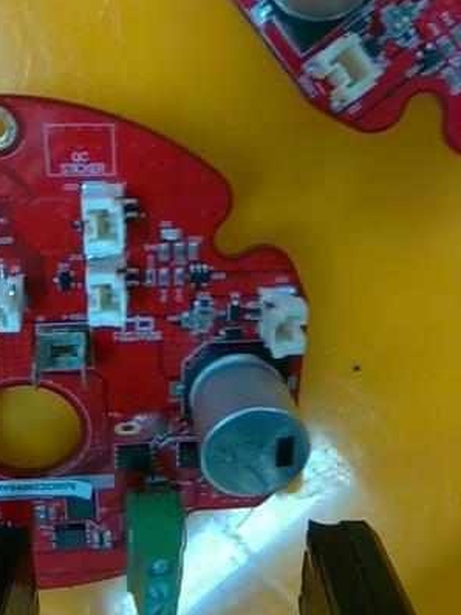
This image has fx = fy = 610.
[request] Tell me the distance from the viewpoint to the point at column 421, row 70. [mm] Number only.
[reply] 89
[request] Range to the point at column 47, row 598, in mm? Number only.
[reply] 120
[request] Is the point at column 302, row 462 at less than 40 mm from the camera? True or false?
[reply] False
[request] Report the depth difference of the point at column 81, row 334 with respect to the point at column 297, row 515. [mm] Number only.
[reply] -32
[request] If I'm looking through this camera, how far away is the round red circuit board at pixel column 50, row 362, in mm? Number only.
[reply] 93
